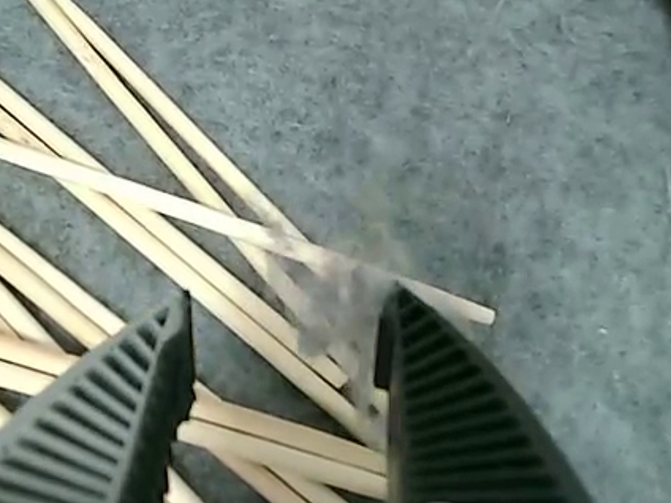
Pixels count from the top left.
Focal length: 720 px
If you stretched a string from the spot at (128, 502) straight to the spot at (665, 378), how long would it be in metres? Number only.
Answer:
0.170
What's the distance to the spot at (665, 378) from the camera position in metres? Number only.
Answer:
0.213
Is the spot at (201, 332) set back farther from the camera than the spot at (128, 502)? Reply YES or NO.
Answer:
YES
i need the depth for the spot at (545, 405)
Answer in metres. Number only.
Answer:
0.202
